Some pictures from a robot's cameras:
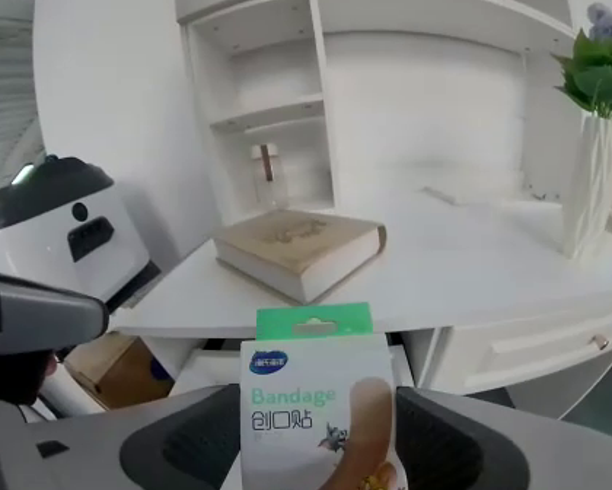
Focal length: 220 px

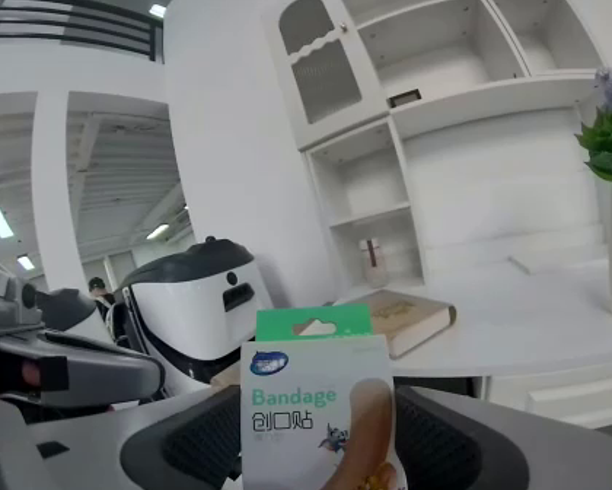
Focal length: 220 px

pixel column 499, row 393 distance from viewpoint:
198 millimetres
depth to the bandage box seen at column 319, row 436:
68 millimetres
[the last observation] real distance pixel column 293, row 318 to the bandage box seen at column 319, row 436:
54 millimetres
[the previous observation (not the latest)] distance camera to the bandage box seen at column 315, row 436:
68 millimetres
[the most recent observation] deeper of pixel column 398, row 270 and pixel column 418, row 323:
pixel column 398, row 270
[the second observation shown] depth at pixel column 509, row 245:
595 millimetres
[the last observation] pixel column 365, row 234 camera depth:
878 millimetres
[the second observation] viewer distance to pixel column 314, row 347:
89 millimetres
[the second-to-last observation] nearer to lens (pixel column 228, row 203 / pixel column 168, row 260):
pixel column 228, row 203
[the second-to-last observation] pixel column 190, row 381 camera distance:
280 millimetres
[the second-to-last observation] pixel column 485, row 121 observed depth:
559 millimetres
